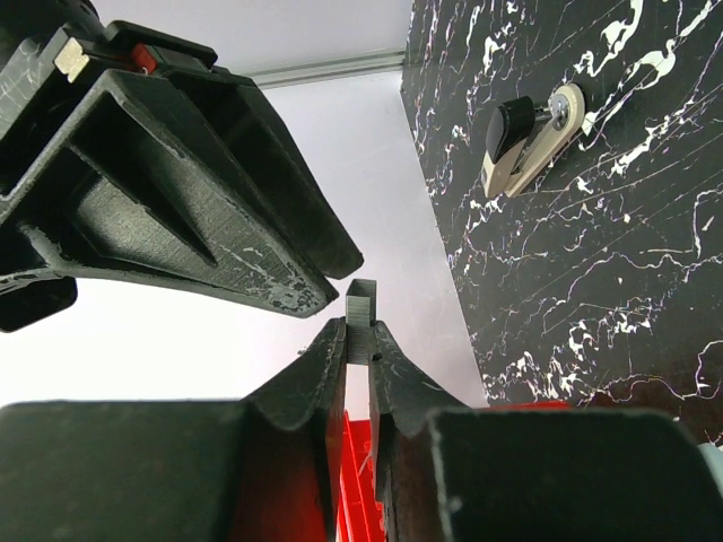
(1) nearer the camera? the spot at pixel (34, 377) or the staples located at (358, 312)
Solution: The staples located at (358, 312).
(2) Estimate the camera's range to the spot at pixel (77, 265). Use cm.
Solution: Approximately 13.1 centimeters.
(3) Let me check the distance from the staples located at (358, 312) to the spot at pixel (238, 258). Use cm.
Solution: Approximately 3.9 centimeters.
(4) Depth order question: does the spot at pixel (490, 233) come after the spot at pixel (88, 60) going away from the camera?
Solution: Yes.
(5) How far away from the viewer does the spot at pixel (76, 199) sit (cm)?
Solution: Approximately 13.2 centimeters.
